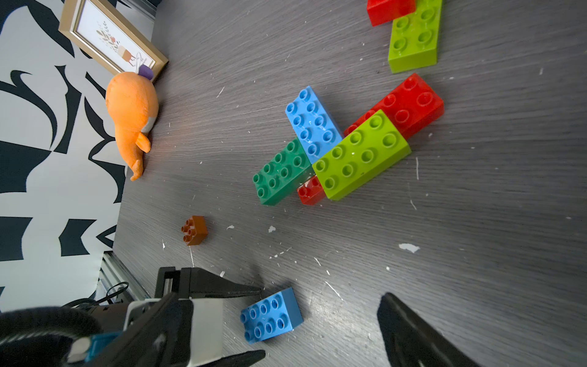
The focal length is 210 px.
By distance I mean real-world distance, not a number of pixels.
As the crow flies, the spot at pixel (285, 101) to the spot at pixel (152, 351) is 246 mm.
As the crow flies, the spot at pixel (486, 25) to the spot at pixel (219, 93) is 335 mm.
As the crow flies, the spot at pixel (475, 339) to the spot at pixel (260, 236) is 197 mm.
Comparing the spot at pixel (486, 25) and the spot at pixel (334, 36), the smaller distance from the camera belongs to the spot at pixel (486, 25).
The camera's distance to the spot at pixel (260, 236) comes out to 254 mm.
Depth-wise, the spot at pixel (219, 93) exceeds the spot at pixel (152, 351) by 297 mm.
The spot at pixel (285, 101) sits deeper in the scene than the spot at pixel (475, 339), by 130 mm.
